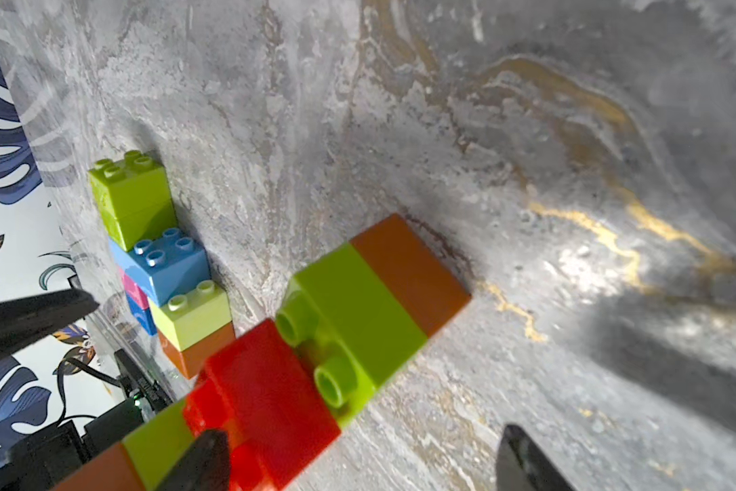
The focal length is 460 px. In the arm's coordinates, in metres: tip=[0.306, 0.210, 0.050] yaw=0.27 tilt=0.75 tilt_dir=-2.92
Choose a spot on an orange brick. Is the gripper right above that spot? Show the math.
Orange brick: at (409, 269)
Going straight down, the gripper lands at: (480, 340)
Offset right in the picture ≈ -0.016 m
Offset up in the picture ≈ 0.020 m
Picture right, in the arm's axes = (cos(yaw), sin(yaw)) = (cos(0.27), sin(0.27)) = (0.964, 0.267)
Picture up, in the arm's axes = (-sin(yaw), cos(yaw)) = (-0.267, 0.964)
Move = offset right × picture right + offset up × picture up = -0.016 × (0.964, 0.267) + 0.020 × (-0.267, 0.964) = (-0.021, 0.015) m
Target = tip + move = (0.306, 0.210) + (-0.021, 0.015) = (0.285, 0.225) m
Distance to move = √((-0.021)² + 0.015²) = 0.026 m
Lined up (within 0.02 m)? 0.026 ≥ 0.02, so no
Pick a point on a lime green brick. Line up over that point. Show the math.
Lime green brick: at (346, 326)
Going straight down, the gripper lands at: (480, 340)
Offset right in the picture ≈ -0.015 m
Offset up in the picture ≈ 0.018 m
Picture right, in the arm's axes = (cos(yaw), sin(yaw)) = (cos(0.27), sin(0.27)) = (0.964, 0.267)
Picture up, in the arm's axes = (-sin(yaw), cos(yaw)) = (-0.267, 0.964)
Move = offset right × picture right + offset up × picture up = -0.015 × (0.964, 0.267) + 0.018 × (-0.267, 0.964) = (-0.019, 0.013) m
Target = tip + move = (0.306, 0.210) + (-0.019, 0.013) = (0.287, 0.223) m
Distance to move = √((-0.019)² + 0.013²) = 0.023 m
Lined up before the move (within 0.02 m)? 0.023 ≥ 0.02, so no
